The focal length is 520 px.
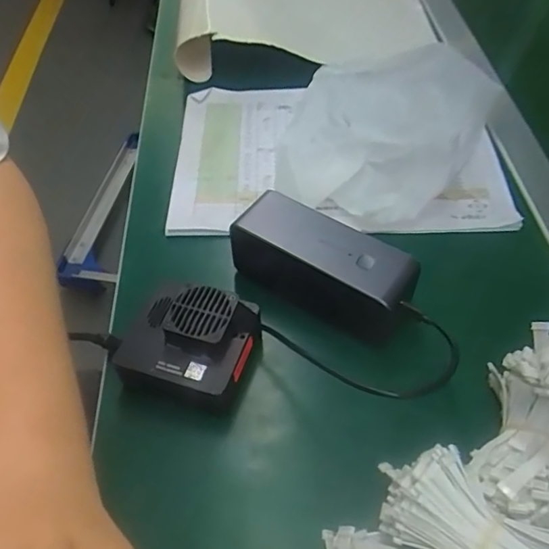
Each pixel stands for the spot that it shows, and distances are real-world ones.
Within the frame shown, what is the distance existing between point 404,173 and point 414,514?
26.5 cm

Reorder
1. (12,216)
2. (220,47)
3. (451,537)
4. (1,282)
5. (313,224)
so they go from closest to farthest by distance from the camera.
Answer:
(451,537) → (1,282) → (12,216) → (313,224) → (220,47)

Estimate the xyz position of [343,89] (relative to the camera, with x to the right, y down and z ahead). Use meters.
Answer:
(0.065, -0.175, 0.498)

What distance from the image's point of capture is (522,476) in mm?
273

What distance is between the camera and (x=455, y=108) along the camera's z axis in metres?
0.476

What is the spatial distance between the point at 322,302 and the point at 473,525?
0.553ft

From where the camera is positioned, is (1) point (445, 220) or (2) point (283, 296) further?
(1) point (445, 220)

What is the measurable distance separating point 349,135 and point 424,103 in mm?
93

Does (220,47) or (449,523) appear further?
(220,47)

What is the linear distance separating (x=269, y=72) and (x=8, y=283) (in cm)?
37.5

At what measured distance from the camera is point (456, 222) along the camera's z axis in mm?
431

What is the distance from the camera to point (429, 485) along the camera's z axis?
25.8cm

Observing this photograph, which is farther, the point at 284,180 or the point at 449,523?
the point at 284,180

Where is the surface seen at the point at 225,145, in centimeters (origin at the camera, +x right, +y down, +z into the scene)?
(-4.8, -12.6, 51.1)

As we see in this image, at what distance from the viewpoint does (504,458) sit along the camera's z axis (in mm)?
287

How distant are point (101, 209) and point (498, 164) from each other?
136.1 centimetres

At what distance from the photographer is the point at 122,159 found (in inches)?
60.98

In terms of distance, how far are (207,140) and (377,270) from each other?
0.262 meters

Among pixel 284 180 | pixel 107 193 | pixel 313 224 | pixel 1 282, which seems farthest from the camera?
pixel 107 193

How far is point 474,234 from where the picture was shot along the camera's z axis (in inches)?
16.98

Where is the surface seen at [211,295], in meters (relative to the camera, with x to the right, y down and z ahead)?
(-0.041, 0.013, 0.342)

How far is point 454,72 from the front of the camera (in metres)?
0.458

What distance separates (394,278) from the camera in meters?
0.332
